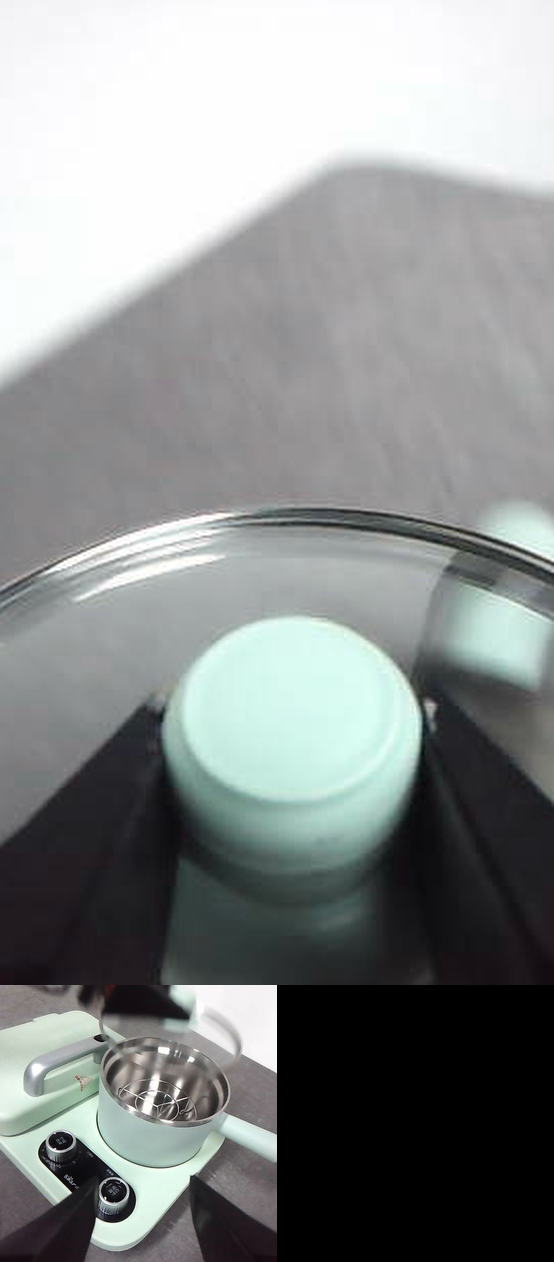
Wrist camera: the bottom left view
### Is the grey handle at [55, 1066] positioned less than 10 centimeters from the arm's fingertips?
No

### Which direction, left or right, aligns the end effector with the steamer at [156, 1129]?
Right

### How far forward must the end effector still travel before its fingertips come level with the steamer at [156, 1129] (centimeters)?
14.4 centimeters

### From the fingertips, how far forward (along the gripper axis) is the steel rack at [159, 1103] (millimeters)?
242 millimeters

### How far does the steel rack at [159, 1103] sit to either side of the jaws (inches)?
0.9 inches to the right

